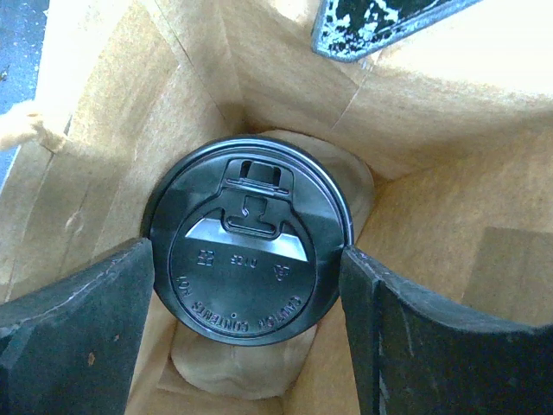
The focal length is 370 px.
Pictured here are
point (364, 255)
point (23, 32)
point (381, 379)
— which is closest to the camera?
point (381, 379)

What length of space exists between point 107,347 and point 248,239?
60 millimetres

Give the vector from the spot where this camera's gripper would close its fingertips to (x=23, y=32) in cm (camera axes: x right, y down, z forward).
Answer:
(-15.6, -13.4, 8.8)

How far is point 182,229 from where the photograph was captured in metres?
0.14

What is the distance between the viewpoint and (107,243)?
0.13 meters

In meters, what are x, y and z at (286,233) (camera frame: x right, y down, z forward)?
(0.004, 0.010, 0.142)

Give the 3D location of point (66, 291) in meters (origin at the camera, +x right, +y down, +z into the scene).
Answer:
(-0.053, 0.021, 0.091)

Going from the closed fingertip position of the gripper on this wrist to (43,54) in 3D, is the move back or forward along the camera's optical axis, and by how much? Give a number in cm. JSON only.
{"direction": "forward", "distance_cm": 8.8}

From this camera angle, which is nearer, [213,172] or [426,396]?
[426,396]

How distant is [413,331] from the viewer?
76mm

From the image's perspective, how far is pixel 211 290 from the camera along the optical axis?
0.472 ft

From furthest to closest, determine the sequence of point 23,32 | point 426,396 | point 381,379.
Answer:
point 23,32
point 381,379
point 426,396

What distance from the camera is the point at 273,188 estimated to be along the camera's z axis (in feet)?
0.46

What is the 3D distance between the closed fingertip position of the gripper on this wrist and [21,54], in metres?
0.22

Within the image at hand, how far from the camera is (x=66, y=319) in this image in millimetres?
81

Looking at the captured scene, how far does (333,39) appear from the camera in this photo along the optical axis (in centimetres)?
9.8

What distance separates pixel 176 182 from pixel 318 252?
0.195ft

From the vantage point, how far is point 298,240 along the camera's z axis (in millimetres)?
142

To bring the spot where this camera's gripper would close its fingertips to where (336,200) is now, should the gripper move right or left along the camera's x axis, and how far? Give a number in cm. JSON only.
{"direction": "right", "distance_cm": 3.5}

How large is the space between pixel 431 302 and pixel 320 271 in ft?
0.19

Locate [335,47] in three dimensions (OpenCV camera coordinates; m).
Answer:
(0.016, -0.043, 0.100)

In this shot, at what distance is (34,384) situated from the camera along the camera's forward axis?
0.07 metres

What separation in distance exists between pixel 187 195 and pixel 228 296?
0.139 feet

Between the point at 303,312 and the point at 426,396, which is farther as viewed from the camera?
the point at 303,312

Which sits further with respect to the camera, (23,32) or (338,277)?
(23,32)

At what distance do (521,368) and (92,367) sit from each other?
0.305 feet

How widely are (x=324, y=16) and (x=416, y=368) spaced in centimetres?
8.4
